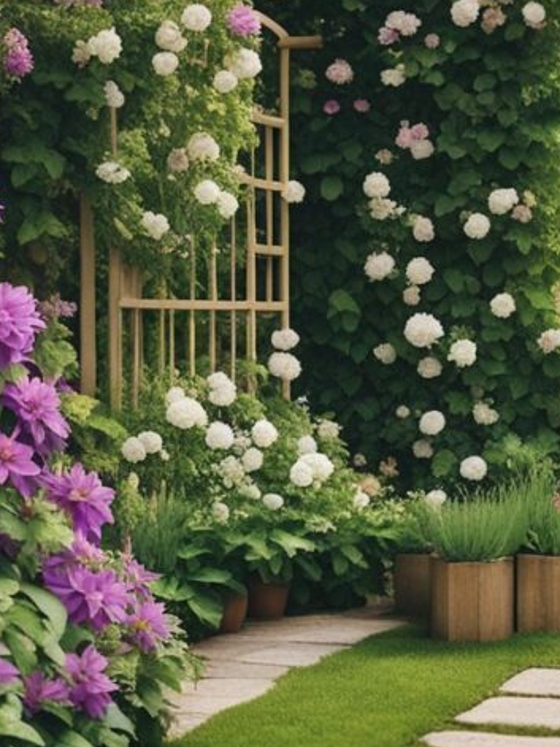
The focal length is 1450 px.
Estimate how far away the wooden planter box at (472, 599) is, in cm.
491.8
